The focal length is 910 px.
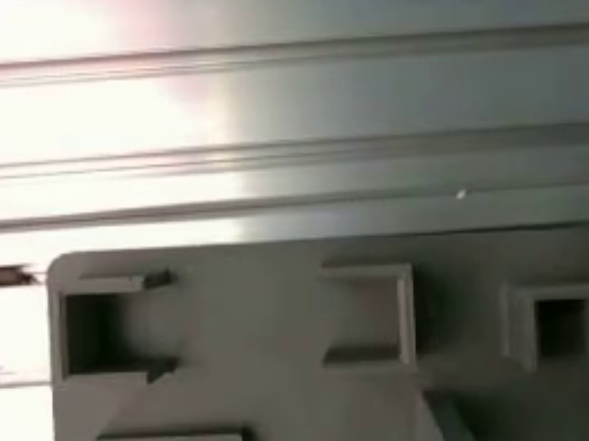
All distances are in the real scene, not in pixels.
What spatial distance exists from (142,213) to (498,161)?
0.469 ft

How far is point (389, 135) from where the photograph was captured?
35.9cm

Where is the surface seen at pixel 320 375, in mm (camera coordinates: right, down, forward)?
(11, 61, 354)

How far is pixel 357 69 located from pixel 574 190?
0.099 metres

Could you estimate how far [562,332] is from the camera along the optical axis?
332 mm

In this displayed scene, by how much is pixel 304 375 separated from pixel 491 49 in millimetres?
149

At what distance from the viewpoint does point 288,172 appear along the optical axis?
0.361 meters

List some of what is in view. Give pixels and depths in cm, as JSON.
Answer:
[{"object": "ribbed tabletop", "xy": [343, 3], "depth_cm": 36.0}, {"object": "grey fixture plate", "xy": [343, 426], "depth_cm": 35.3}]

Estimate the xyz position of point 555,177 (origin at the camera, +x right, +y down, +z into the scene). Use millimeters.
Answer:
(104, -17, 354)

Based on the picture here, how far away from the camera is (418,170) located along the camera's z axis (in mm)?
358

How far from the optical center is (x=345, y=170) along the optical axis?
36.0cm

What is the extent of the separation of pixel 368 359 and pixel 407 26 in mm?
133

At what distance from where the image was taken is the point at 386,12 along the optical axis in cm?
35.8

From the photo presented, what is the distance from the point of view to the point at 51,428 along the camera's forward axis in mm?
367

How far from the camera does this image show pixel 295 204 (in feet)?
1.184
